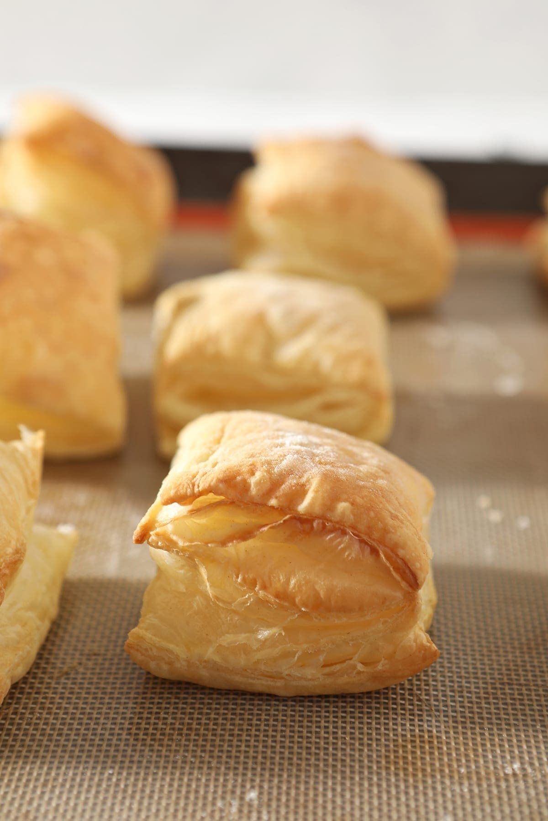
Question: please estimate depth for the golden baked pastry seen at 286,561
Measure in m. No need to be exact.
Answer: It's about 0.24 metres away.

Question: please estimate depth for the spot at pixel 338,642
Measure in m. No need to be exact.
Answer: It's about 0.24 metres away.

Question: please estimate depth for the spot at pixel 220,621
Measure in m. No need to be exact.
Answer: It's about 0.24 metres away.

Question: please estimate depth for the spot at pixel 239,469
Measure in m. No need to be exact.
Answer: It's about 0.24 metres away.

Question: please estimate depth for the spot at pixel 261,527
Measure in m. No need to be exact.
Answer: It's about 0.24 metres away.

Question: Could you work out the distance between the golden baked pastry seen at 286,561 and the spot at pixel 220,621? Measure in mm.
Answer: I get 17 millimetres.

